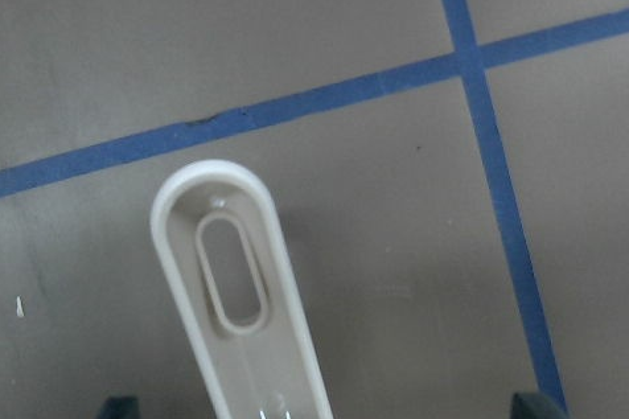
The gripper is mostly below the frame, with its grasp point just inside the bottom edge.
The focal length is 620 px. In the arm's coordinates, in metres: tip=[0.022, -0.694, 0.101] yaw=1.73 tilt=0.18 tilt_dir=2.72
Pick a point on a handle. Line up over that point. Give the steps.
Handle: pixel (247, 331)
Going straight down, the gripper lands at: (291, 333)
Offset right in the picture ≈ -0.017 m
Offset up in the picture ≈ 0.002 m
Picture right, in the arm's axes = (cos(yaw), sin(yaw)) = (cos(1.73), sin(1.73)) = (-0.159, 0.987)
Picture up, in the arm's axes = (-sin(yaw), cos(yaw)) = (-0.987, -0.159)
Move = offset right × picture right + offset up × picture up = -0.017 × (-0.159, 0.987) + 0.002 × (-0.987, -0.159) = (0.001, -0.017) m
Target = tip + move = (0.022, -0.694) + (0.001, -0.017) = (0.023, -0.711) m
Distance to move = √(0.001² + (-0.017)²) = 0.017 m
Lined up already (within 0.02 m)? 0.017 < 0.02, so yes
